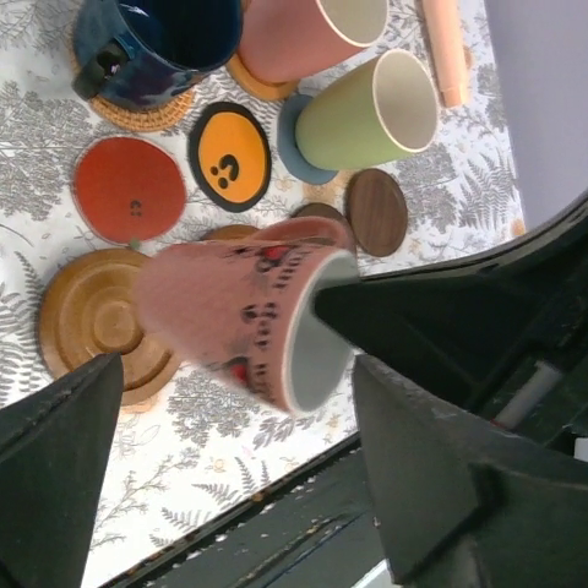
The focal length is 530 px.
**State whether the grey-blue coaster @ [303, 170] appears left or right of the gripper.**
right

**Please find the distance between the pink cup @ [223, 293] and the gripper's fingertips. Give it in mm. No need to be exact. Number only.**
57

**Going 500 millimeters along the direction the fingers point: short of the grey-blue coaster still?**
No.

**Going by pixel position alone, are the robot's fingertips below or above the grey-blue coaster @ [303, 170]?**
Below.

